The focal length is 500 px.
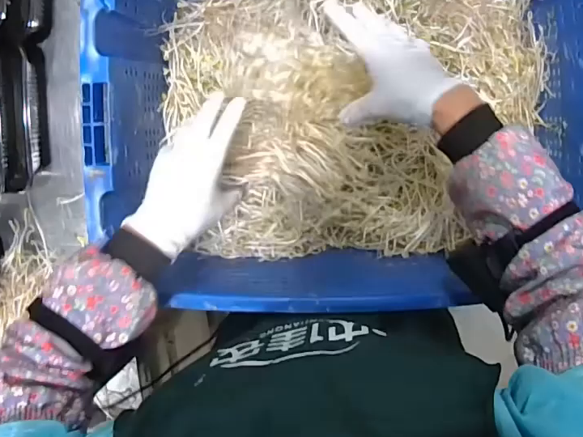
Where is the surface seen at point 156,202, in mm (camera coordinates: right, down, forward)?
(-130, -14, 472)

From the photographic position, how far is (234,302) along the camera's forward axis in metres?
0.515

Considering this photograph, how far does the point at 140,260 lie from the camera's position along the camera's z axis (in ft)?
1.432

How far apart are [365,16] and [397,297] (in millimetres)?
295

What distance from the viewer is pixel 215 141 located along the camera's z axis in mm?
494

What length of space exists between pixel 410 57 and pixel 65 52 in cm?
40.8

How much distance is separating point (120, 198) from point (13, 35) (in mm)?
230

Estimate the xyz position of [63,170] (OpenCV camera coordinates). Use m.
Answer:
(-0.283, -0.052, 0.576)

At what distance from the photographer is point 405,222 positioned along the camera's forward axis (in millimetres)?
617

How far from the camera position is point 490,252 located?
1.330 feet

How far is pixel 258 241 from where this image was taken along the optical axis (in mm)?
625

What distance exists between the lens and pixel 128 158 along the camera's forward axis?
535mm

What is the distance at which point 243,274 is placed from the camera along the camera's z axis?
1.941 feet

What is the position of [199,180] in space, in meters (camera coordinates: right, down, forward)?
(-0.090, -0.037, 0.483)

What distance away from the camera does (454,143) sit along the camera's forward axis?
41.3cm
